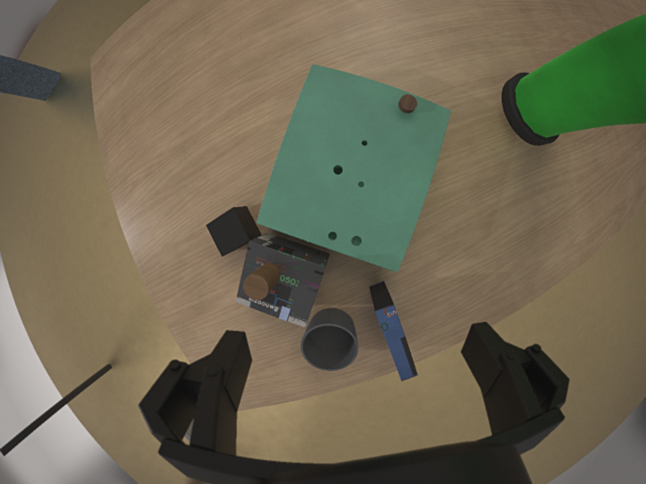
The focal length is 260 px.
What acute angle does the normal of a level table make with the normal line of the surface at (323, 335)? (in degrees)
Around 0 degrees.
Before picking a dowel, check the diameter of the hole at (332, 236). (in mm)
Around 7 millimetres.
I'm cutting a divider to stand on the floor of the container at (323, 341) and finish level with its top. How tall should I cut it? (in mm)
Around 34 millimetres.
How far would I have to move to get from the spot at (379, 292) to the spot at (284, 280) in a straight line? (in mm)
Around 88 millimetres.
